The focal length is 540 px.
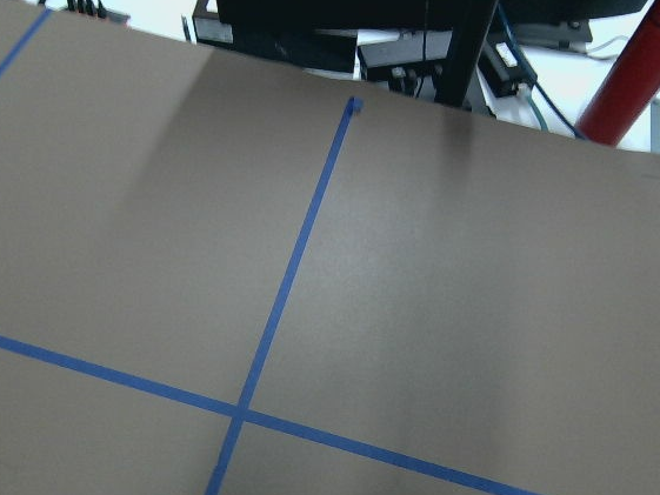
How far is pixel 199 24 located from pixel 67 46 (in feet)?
0.563

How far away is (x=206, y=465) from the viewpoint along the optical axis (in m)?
0.441

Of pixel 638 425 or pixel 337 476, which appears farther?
pixel 638 425

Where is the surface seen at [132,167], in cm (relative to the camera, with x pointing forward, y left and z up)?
(58.0, 20.8, 8.4)

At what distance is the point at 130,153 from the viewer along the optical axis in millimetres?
588

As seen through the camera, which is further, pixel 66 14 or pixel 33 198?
pixel 66 14

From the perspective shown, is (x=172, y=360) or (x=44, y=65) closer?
(x=172, y=360)

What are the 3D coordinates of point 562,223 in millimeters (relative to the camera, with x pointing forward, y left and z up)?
(570, -246, 25)

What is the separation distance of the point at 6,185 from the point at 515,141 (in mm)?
549

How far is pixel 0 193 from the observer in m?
0.557

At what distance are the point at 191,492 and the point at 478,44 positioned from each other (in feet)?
1.708

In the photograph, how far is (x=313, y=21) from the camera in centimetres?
63.5

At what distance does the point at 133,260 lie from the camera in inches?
20.74

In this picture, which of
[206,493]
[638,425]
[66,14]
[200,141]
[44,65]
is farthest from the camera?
[66,14]

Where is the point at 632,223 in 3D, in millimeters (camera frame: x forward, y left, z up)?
(574, -322, 25)

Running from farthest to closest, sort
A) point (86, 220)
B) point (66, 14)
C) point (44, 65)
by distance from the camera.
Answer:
point (66, 14) > point (44, 65) > point (86, 220)

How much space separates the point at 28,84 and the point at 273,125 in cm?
28.4

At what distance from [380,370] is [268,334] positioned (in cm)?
10.6

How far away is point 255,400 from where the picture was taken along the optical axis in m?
0.467

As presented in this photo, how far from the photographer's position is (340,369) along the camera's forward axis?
0.483m

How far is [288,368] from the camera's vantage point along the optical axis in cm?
48.2

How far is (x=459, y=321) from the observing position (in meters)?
0.511

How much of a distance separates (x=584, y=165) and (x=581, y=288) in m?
0.159
